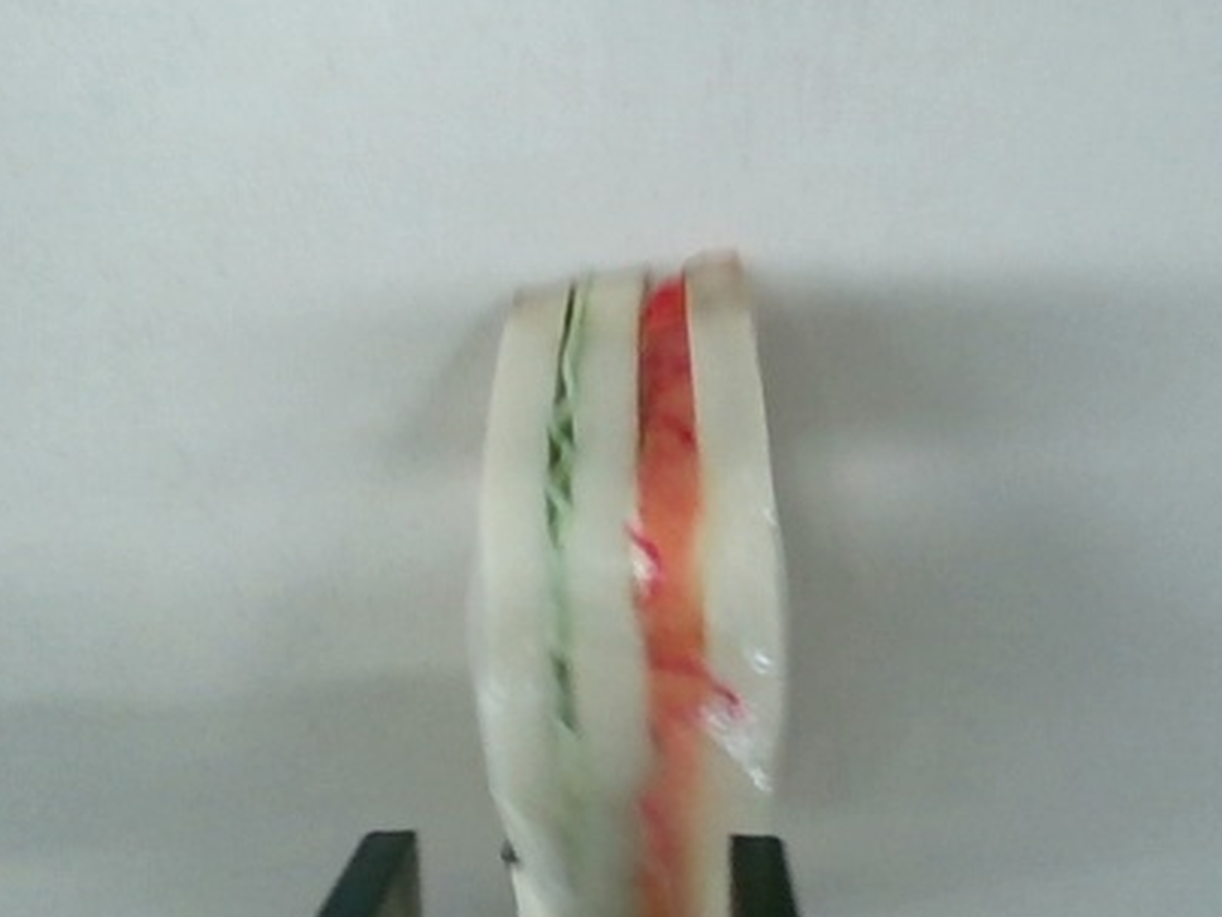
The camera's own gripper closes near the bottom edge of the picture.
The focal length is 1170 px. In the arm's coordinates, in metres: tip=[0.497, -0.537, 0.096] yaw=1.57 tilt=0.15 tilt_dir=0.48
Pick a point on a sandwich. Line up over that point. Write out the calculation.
Sandwich: at (632, 595)
Spot straight below the gripper: (578, 819)
Error right in the image ≈ 0.009 m
Error up in the image ≈ 0.036 m
Image right, in the arm's axes = (cos(yaw), sin(yaw)) = (cos(1.57), sin(1.57)) = (0.001, 1.000)
Image up, in the arm's axes = (-sin(yaw), cos(yaw)) = (-1.000, 0.001)
Move = error right * image right + error up * image up = 0.009 * (0.001, 1.000) + 0.036 * (-1.000, 0.001) = (-0.036, 0.009) m
Target = tip + move = (0.497, -0.537) + (-0.036, 0.009) = (0.461, -0.528) m
Distance to move = sqrt((-0.036)^2 + 0.009^2) = 0.037 m
Lined up to begin with (within 0.02 m)? 0.037 >= 0.02, so no
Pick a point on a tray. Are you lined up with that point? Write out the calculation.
Tray: at (89, 381)
Spot straight below the gripper: (578, 819)
Error right in the image ≈ -0.092 m
Error up in the image ≈ 0.058 m
Image right, in the arm's axes = (cos(yaw), sin(yaw)) = (cos(1.57), sin(1.57)) = (0.001, 1.000)
Image up, in the arm's axes = (-sin(yaw), cos(yaw)) = (-1.000, 0.001)
Move = error right * image right + error up * image up = -0.092 * (0.001, 1.000) + 0.058 * (-1.000, 0.001) = (-0.058, -0.092) m
Target = tip + move = (0.497, -0.537) + (-0.058, -0.092) = (0.439, -0.629) m
Distance to move = sqrt((-0.058)^2 + (-0.092)^2) = 0.109 m
Lined up (within 0.02 m)? 0.109 >= 0.02, so no
